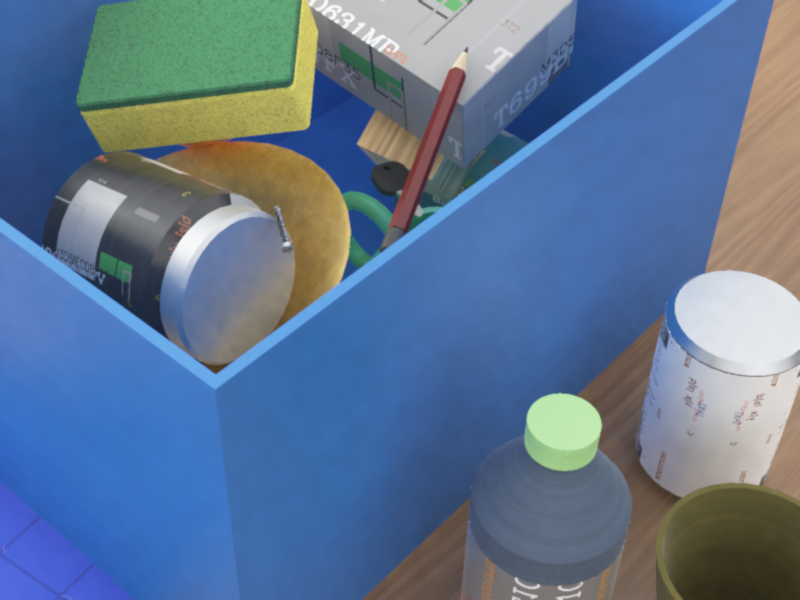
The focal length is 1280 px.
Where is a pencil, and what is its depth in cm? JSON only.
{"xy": [426, 153], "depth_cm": 62.8}
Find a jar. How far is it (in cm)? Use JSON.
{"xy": [174, 253], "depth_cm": 57.7}
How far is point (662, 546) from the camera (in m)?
0.576
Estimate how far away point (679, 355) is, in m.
0.632
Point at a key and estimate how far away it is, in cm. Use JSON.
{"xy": [392, 180], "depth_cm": 69.6}
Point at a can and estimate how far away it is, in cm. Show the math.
Pixel: (720, 382)
Edge pixels: (651, 370), (792, 403)
Size in the image = sqrt((792 - 651)^2 + (403 - 370)^2) = 145 px
Actual size ≈ 7.1 cm
Depth = focal length * actual size / size in the image = 1280 * 7.1 / 145 = 62.7 cm
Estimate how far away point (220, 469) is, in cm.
48.1
